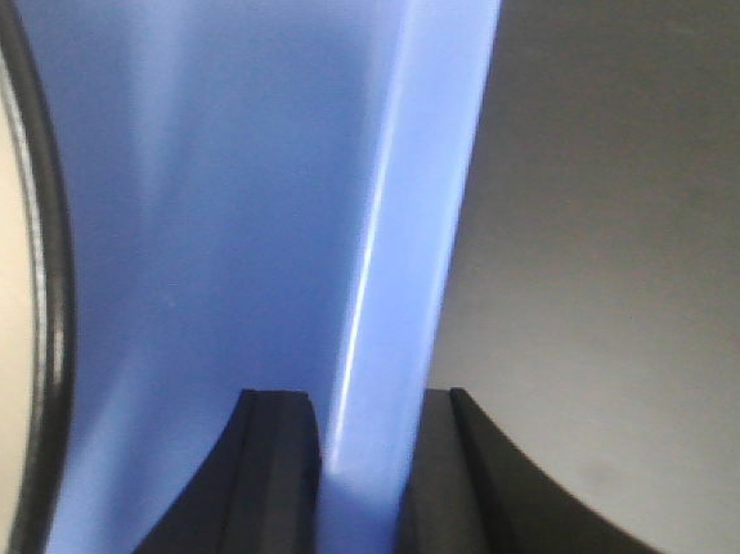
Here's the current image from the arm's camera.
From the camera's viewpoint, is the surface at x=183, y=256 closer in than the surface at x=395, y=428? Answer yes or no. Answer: No
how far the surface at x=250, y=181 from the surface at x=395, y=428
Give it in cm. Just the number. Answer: 7.7
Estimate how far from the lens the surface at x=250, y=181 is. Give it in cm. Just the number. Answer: 14.7
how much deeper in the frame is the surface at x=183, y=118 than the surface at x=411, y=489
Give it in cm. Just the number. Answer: 5.8
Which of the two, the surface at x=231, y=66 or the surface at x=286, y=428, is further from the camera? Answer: surface at x=231, y=66
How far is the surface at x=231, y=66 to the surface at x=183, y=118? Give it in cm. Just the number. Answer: 1.6
